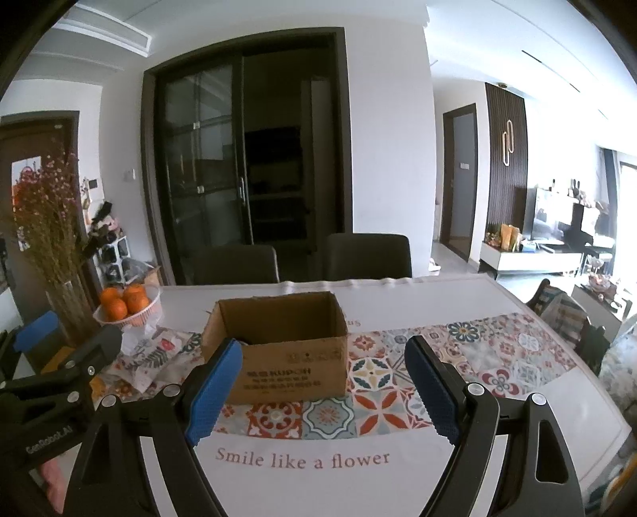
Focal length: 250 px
<question>Report the depth value at the point at <388, 120>. (in centimeters) Spell it out.</question>
<answer>one hundred thirty-four centimetres</answer>
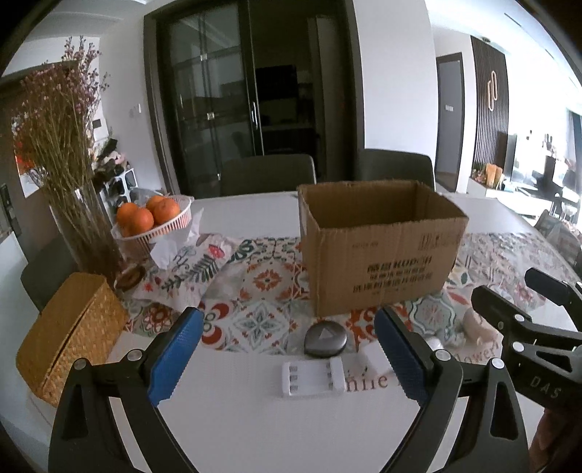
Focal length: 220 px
<question>Report the depth value at the point at <232, 116>. (in centimeters) Spell it out.</question>
<answer>one hundred forty-two centimetres</answer>
